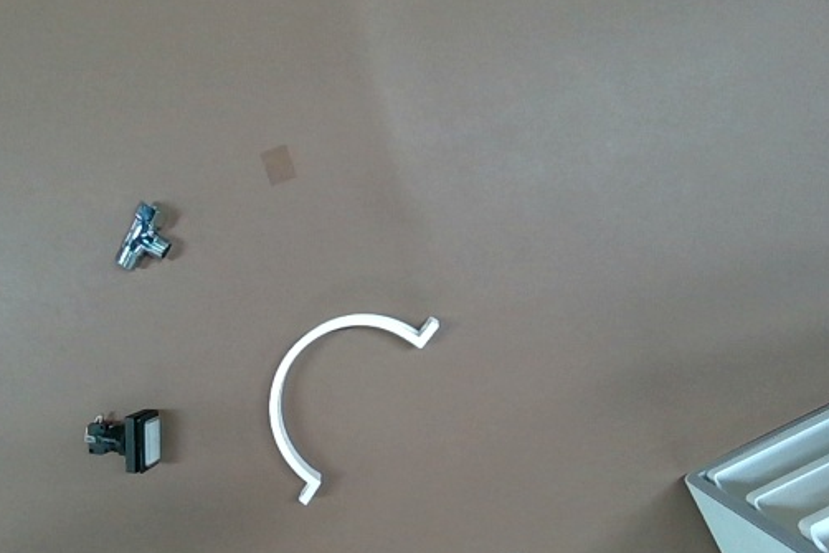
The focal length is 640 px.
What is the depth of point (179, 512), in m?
0.585
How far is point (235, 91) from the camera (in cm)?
54.8
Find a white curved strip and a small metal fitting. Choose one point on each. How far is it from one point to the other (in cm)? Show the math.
White curved strip: at (418, 339), depth ≈ 54.6 cm
Small metal fitting: at (142, 241), depth ≈ 54.8 cm
Difference in the image plane ≈ 25.0 cm
Depth difference = 54.8 - 54.6 = 0.2 cm
Distance = √(difference in the image plane² + depth difference²) = √(25.0² + 0.2²) = 25.0 cm
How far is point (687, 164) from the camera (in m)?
0.551
